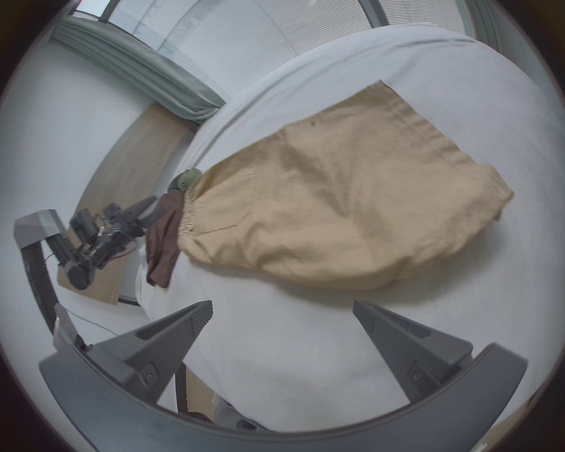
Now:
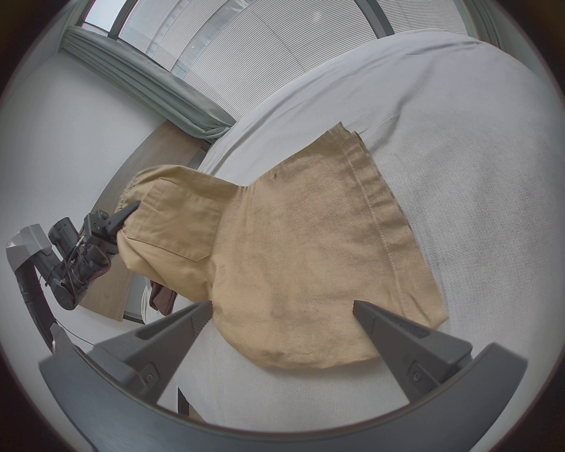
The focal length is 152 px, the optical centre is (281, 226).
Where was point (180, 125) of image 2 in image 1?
[169, 107]
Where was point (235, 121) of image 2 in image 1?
[224, 102]
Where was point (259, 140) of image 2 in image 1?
[252, 120]
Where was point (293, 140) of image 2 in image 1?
[284, 119]
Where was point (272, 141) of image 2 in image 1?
[264, 120]
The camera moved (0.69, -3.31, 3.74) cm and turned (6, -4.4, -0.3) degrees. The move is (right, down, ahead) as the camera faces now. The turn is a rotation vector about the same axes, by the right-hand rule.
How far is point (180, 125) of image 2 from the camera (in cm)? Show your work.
Match in image 1: (169, 107)
Lens distortion: too large to triangulate
Depth by eye ~ 95.1 cm
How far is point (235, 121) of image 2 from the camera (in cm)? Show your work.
Match in image 1: (224, 102)
Lens distortion: too large to triangulate
Depth by eye ~ 111.2 cm
